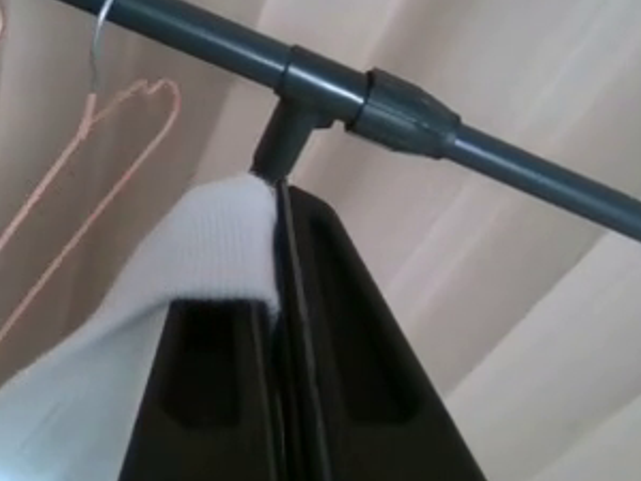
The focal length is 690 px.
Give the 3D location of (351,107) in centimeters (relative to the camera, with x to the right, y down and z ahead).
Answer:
(1.4, -6.5, 34.9)

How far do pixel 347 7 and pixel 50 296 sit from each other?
0.543 metres

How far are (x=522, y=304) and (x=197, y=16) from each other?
1.917 ft

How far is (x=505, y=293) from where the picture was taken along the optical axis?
31.79 inches

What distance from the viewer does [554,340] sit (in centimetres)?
84.7

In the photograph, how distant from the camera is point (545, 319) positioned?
2.709 ft

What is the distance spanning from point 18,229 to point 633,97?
65.6 centimetres

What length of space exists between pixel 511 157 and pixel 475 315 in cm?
48.9

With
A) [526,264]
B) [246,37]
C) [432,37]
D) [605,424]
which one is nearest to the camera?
[246,37]

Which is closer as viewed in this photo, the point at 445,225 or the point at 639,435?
the point at 445,225

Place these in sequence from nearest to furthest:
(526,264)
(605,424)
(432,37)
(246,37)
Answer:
(246,37) → (432,37) → (526,264) → (605,424)

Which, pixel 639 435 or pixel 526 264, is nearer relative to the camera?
pixel 526 264

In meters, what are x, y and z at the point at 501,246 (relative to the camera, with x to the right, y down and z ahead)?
(0.186, 0.007, 0.768)

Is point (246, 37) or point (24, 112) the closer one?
point (246, 37)

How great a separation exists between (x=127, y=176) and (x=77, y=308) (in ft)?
0.838

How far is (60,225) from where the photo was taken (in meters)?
0.796

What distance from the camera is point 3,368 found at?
98.6cm

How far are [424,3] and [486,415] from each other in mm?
558

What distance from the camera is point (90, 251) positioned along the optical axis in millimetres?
829

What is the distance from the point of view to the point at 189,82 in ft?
2.169

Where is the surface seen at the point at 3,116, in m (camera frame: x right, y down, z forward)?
(-0.327, -0.129, 0.680)

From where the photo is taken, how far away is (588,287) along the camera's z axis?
2.594 ft

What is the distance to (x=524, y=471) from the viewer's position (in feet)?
3.387
